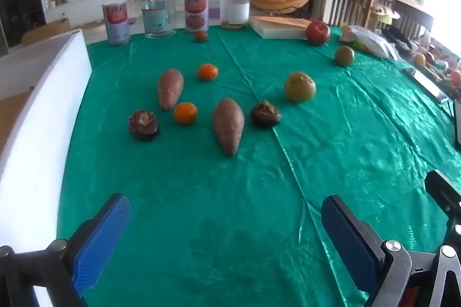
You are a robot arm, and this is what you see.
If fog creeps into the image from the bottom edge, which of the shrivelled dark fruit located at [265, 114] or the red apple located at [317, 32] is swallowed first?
the shrivelled dark fruit
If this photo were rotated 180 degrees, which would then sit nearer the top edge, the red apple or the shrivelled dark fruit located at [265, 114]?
the shrivelled dark fruit
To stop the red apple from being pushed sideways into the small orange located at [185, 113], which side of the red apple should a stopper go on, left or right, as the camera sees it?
left
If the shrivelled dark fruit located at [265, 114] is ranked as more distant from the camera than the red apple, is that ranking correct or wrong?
wrong
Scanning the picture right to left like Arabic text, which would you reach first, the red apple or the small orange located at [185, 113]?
the red apple
